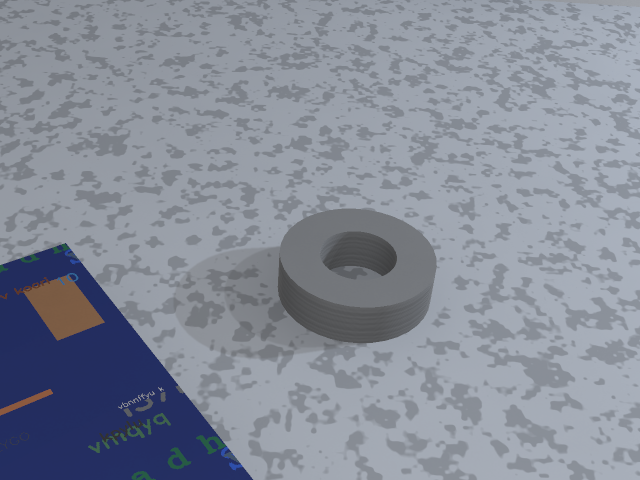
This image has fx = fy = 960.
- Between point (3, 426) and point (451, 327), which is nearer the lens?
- point (3, 426)
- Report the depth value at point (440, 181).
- about 47.6 cm
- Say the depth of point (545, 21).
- about 63.6 cm
